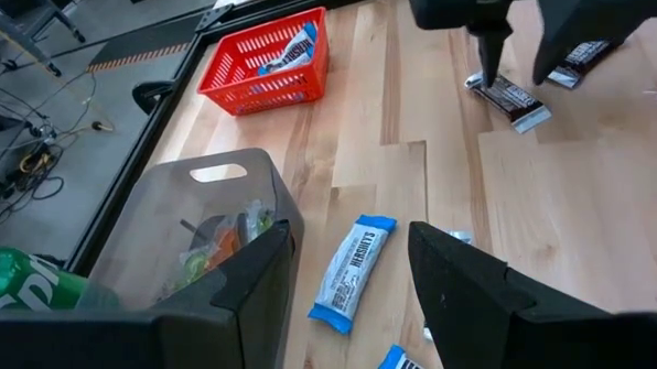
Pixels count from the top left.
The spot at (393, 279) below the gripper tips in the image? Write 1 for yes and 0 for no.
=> 1.
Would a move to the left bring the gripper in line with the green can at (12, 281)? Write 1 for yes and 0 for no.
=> 1
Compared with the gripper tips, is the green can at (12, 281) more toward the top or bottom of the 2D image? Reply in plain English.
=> The green can at (12, 281) is closer to the bottom edge than the gripper tips.
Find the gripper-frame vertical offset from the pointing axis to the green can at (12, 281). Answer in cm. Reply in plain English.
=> The up/down move of the end effector in its own frame that lines it up with the green can at (12, 281) is 10.6 centimeters down.
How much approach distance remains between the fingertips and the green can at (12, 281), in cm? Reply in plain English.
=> Along the gripper's pointing direction, the green can at (12, 281) lies ahead of the fingertips by 11.8 centimeters.
